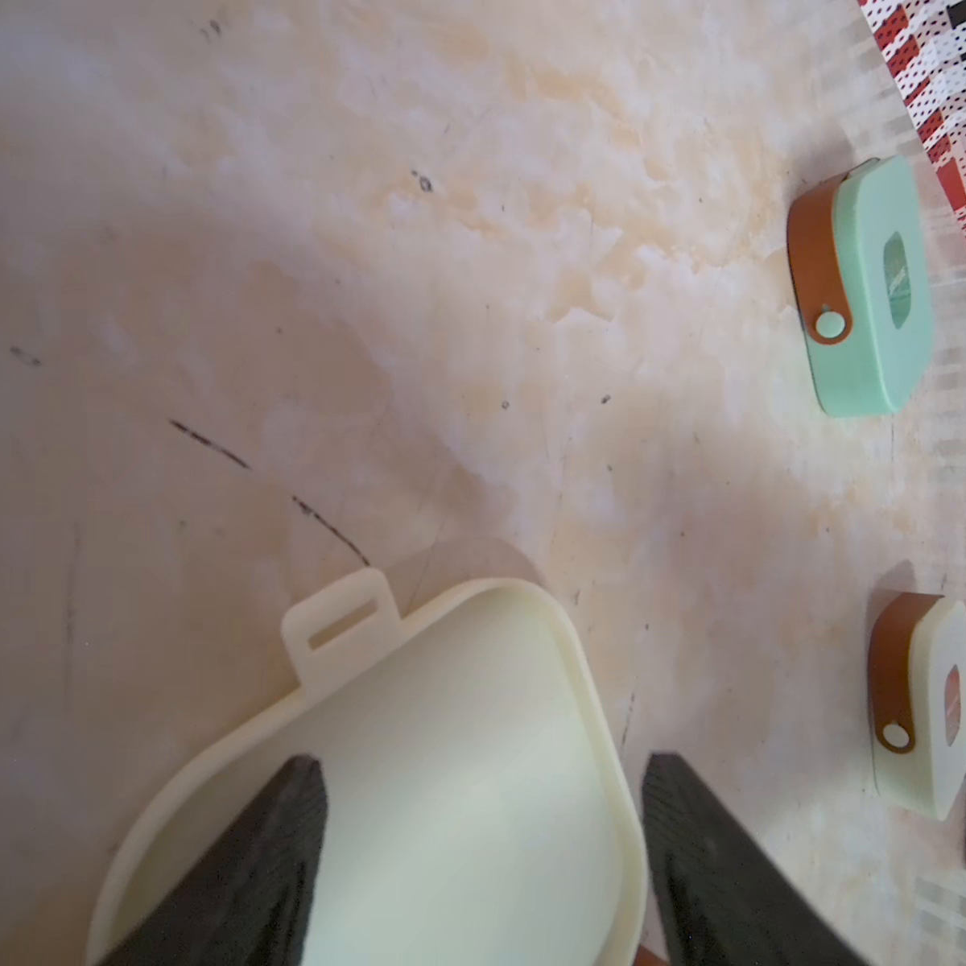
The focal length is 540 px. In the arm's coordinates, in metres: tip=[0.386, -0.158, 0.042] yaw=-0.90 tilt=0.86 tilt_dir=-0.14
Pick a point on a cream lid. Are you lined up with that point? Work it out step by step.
Cream lid: at (438, 670)
Going straight down, the gripper lands at: (403, 741)
Gap right in the picture ≈ 0.009 m
Gap up in the picture ≈ 0.012 m
Picture right, in the arm's axes = (cos(yaw), sin(yaw)) = (cos(-0.90), sin(-0.90)) = (0.622, -0.783)
Picture up, in the arm's axes = (-sin(yaw), cos(yaw)) = (0.783, 0.622)
Move = gap right × picture right + gap up × picture up = 0.009 × (0.622, -0.783) + 0.012 × (0.783, 0.622) = (0.015, 0.000) m
New position = tip + move = (0.386, -0.158) + (0.015, 0.000) = (0.401, -0.158) m
Distance to move = √(0.015² + 0.000²) = 0.015 m
Lined up (within 0.02 m)? 0.015 < 0.02, so yes
